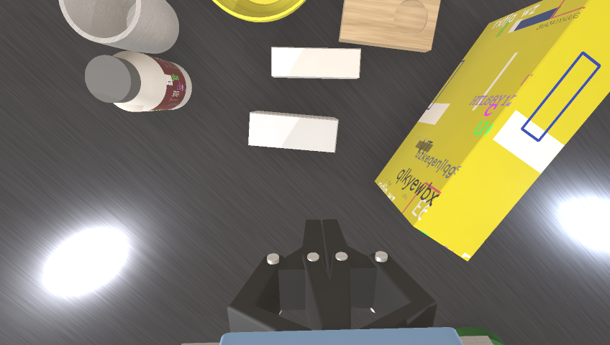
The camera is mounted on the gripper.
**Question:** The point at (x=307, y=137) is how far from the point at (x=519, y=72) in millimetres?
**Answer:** 151

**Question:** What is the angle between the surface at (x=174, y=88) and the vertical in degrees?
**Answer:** 0

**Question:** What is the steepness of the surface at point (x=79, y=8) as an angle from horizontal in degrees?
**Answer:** 89

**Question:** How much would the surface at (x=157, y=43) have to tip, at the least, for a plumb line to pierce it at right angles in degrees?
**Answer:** 87

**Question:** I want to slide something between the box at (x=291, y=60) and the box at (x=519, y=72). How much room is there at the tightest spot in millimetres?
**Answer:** 72

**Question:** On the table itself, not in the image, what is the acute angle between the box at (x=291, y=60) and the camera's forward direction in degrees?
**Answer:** 90

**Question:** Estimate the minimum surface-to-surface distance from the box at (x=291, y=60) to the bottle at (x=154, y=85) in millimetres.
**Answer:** 77

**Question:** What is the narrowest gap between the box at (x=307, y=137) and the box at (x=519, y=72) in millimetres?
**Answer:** 56

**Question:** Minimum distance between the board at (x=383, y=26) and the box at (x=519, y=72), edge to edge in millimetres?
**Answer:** 33

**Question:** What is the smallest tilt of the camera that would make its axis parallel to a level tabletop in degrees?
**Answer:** 77

